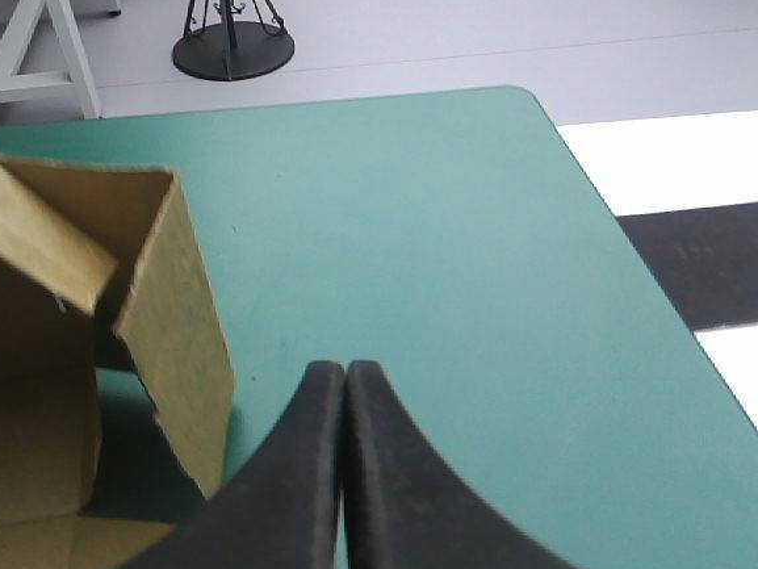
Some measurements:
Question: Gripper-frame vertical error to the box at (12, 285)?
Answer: 9 cm down.

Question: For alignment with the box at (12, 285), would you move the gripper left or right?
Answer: Left.

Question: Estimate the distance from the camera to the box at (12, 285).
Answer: 39 cm.

